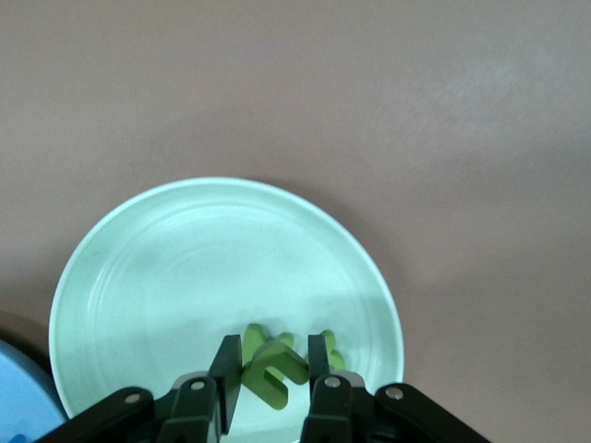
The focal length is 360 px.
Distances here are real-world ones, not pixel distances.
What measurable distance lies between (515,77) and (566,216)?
0.276 feet

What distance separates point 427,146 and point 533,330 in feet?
0.42

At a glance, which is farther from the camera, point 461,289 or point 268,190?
point 461,289

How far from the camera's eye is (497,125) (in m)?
0.20

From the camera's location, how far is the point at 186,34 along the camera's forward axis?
0.676ft

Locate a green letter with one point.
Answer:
(274, 371)

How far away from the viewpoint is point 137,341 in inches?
8.77

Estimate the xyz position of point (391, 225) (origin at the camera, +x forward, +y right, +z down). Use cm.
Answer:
(21.0, 5.5, 0.2)

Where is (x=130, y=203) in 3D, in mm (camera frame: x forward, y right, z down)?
(189, -89, -10)

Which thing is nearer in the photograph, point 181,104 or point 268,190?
point 268,190

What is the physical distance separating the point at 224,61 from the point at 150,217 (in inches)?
3.93

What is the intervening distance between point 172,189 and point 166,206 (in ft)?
0.06

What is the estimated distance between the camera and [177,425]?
0.294 ft

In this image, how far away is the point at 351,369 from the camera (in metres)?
0.21

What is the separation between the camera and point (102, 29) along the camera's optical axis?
20.7cm

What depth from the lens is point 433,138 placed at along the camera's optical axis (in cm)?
20.3

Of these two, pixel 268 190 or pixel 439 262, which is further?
pixel 439 262

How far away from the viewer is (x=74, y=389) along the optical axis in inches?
8.23
